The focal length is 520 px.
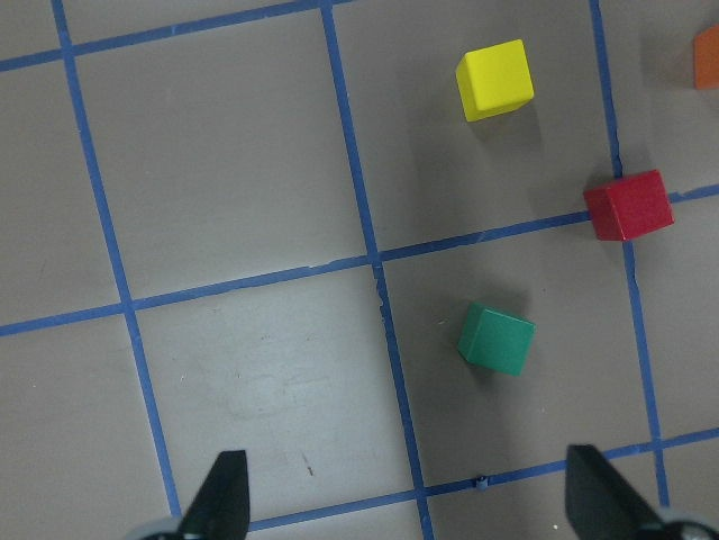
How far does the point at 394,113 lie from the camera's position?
0.483 meters

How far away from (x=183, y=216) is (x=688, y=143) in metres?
0.480

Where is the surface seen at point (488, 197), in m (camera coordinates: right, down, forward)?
(0.118, -0.070, 0.491)

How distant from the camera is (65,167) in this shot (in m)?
0.481

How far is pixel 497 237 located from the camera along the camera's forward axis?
19.49 inches

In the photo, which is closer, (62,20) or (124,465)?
(62,20)

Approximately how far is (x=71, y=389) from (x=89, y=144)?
0.233m

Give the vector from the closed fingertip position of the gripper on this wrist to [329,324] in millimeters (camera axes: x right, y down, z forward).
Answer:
(-44, -7, 339)

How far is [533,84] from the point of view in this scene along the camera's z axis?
483 millimetres

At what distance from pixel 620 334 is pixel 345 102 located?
0.344 m

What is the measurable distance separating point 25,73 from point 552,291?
20.85 inches

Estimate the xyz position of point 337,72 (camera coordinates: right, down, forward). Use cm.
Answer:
(-2.3, -18.3, 47.9)

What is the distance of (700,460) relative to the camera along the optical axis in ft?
1.702

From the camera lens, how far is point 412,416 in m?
0.509

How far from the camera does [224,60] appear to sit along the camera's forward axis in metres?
0.475

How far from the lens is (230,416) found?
1.656 ft

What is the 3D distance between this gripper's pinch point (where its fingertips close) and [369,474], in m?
0.380

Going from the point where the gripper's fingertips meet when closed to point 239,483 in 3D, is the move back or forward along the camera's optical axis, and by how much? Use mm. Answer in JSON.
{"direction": "back", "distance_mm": 23}

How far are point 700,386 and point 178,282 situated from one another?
51.8 centimetres

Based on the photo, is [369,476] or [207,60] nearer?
[207,60]

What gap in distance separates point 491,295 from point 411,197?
0.121 m

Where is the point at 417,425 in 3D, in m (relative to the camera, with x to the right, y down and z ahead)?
(0.054, 0.150, 0.510)

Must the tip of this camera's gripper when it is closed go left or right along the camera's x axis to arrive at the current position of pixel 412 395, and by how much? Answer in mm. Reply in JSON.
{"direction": "right", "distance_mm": 37}

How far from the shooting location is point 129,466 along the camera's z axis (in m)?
0.507
